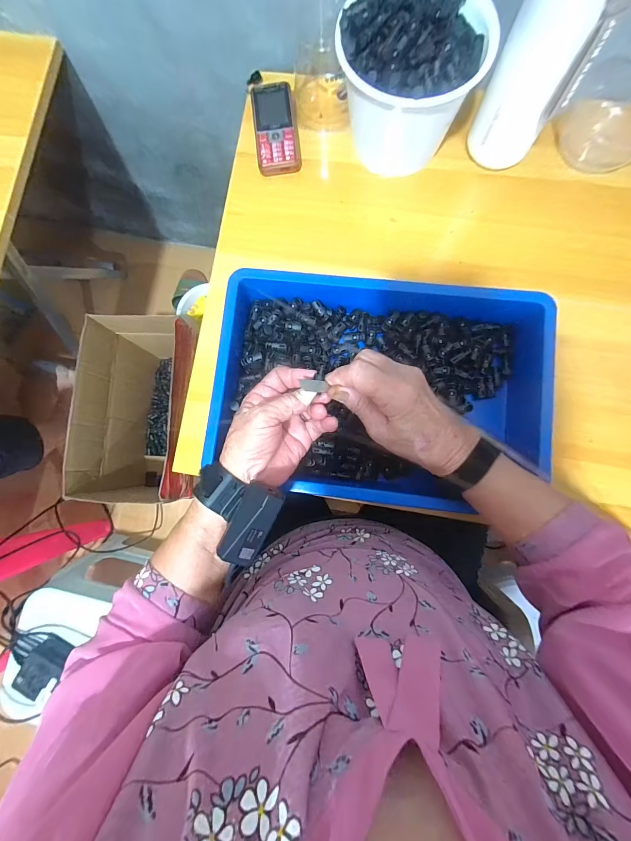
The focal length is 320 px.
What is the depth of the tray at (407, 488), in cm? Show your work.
Edges: (214, 380), (554, 406)
Actual size ≈ 40.8 cm
Size in pixels = √((554 - 214)² + (406 - 380)²) = 341 px
Distance from the camera = focal length · actual size / size in pixels = 320 · 40.8 / 341 = 38.3 cm
